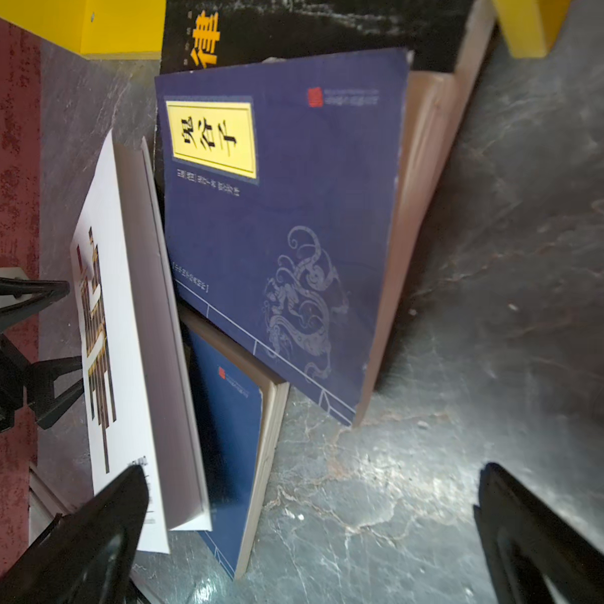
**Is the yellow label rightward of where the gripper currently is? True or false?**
False

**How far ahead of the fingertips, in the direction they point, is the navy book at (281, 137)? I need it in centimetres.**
9.2 cm

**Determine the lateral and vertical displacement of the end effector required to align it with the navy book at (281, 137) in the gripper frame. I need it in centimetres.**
0.9 cm left, 7.8 cm up

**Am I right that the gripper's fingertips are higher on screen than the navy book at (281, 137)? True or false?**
False

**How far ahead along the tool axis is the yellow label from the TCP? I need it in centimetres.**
13.2 cm

